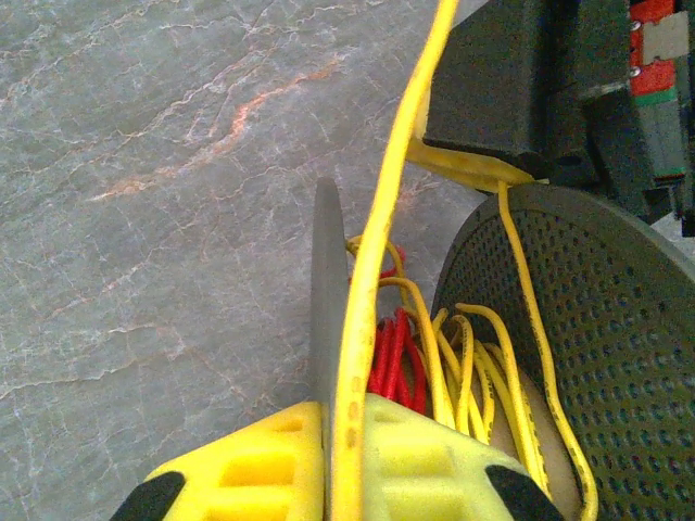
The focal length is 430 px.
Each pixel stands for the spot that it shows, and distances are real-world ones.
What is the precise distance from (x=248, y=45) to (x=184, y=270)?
15.2 centimetres

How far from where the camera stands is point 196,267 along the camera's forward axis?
0.809ft

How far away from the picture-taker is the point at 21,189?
24.7cm

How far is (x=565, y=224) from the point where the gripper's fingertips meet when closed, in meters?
0.078

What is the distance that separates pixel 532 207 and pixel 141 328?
209 millimetres

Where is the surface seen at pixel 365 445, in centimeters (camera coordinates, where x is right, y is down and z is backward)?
(0.4, 3.0, -6.9)

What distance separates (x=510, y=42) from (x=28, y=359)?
27.0 centimetres

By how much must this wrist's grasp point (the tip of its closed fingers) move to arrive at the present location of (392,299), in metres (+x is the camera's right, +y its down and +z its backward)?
(0.028, -0.013, -0.158)

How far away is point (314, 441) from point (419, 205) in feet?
0.688

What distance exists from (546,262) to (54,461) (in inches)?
10.03

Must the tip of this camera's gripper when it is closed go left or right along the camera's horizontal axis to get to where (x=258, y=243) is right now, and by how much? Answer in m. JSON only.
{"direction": "left", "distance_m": 0.050}

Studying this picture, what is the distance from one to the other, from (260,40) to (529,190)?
0.221 meters

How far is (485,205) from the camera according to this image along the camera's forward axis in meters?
0.156

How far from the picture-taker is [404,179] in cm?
26.6

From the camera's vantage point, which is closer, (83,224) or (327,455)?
(327,455)

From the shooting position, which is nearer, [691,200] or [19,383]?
[691,200]

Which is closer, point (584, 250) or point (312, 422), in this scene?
point (312, 422)

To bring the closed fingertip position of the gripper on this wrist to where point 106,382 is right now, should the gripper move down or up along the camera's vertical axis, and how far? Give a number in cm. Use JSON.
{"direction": "down", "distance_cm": 3.1}

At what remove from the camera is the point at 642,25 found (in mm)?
89

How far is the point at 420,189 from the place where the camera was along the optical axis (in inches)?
10.48

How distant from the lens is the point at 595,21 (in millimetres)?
86

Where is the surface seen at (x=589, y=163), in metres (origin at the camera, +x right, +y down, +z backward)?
(0.062, -0.025, -0.107)

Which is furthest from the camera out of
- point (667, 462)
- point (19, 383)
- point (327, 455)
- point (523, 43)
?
point (19, 383)

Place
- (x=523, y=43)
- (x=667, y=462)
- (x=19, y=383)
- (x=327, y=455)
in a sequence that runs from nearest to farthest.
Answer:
(x=327, y=455) < (x=667, y=462) < (x=523, y=43) < (x=19, y=383)

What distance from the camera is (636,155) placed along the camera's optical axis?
96mm

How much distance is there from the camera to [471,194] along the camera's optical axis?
10.55 inches

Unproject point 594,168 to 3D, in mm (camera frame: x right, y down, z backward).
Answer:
(65, -24, -109)
